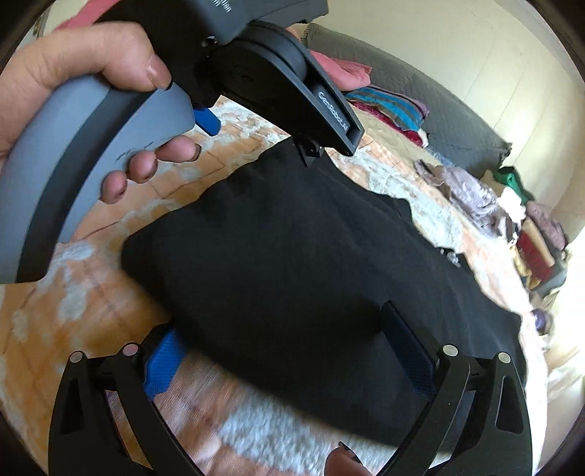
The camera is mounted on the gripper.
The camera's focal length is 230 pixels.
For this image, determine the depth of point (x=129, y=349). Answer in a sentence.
That's 0.061 m.
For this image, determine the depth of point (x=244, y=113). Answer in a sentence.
That's 0.304 m.
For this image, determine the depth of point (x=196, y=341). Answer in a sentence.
That's 0.085 m.
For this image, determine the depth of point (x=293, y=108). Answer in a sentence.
That's 0.087 m.
